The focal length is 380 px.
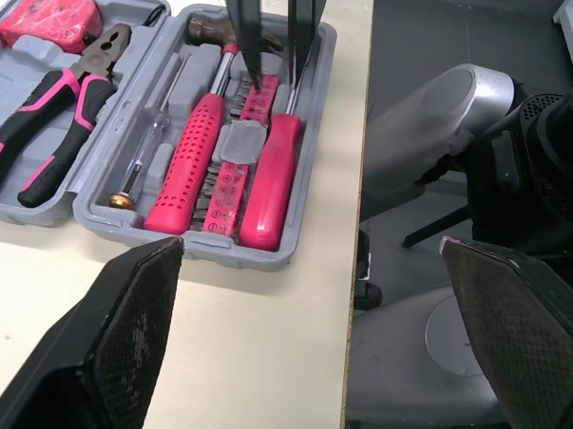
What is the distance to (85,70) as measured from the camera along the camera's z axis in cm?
24.8

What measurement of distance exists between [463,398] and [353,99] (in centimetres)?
21.2

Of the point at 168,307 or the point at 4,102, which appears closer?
the point at 168,307

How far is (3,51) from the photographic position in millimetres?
259

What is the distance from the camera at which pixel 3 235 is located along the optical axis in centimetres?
20.2

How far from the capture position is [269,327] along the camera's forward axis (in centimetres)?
18.1

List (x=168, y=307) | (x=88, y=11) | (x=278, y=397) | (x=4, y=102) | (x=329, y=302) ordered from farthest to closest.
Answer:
(x=88, y=11)
(x=4, y=102)
(x=329, y=302)
(x=278, y=397)
(x=168, y=307)

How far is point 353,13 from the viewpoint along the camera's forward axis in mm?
312

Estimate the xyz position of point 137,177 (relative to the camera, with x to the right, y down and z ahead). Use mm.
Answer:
(-84, -21, 211)

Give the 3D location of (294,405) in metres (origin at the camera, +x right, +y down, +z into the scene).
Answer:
(0.004, 0.085, 0.164)

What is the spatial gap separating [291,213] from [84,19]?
219mm

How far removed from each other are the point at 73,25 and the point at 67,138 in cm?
10.9

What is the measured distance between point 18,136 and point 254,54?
0.157 meters

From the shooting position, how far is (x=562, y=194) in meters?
0.226

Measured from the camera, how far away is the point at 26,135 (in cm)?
22.2

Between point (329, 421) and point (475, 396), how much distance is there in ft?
0.410

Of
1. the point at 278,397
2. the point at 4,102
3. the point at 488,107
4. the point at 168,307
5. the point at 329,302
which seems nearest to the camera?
the point at 168,307

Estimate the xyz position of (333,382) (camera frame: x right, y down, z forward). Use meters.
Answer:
(0.022, 0.078, 0.171)

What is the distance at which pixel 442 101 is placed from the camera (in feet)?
1.160

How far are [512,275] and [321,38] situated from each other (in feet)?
0.792

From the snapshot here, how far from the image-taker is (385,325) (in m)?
0.307

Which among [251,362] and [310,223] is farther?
[310,223]

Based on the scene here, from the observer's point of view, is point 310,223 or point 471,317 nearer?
point 471,317
